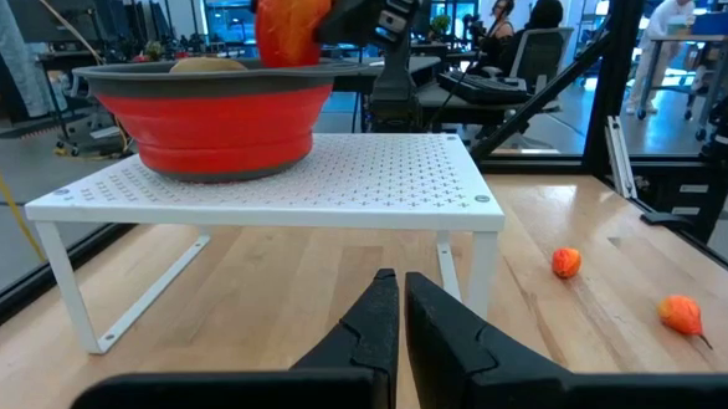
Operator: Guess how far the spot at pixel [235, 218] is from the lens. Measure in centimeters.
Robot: About 26.2 centimeters.
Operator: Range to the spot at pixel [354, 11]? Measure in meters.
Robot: 0.342 meters from the camera.
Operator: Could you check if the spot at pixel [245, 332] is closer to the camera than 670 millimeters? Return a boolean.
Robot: True
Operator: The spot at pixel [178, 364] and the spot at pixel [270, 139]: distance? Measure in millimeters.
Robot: I get 198 millimeters.
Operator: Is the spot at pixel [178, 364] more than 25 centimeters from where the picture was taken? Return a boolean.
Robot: True
